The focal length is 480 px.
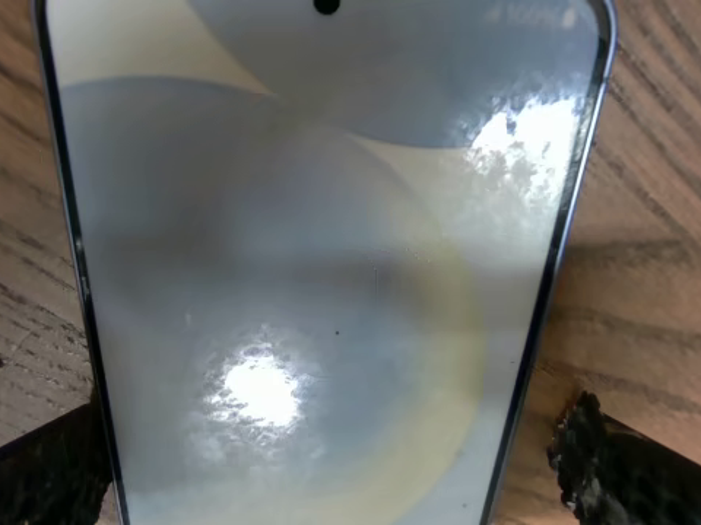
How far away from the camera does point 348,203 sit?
0.253ft

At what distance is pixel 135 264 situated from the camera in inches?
3.15

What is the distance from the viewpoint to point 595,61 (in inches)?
2.78

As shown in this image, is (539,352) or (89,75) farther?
(539,352)

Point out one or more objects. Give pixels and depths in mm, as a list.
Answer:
- pale screen (314,263): 81 mm

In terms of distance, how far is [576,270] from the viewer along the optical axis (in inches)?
3.33

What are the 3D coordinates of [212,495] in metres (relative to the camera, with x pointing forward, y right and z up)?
(0.101, -0.030, -0.050)

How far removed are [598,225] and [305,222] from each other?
5.0 centimetres

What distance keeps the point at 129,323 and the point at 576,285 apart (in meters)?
0.081

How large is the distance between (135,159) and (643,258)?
8.8 cm

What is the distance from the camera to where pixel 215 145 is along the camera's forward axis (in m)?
0.073

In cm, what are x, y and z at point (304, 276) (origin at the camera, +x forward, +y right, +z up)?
(8.2, -0.8, -0.2)

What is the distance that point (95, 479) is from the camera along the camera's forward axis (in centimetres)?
8.8

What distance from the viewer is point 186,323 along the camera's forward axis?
8.5 centimetres

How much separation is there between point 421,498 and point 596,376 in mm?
45

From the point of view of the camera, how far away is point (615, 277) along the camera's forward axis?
8.5cm

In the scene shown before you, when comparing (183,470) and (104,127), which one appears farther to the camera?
(183,470)
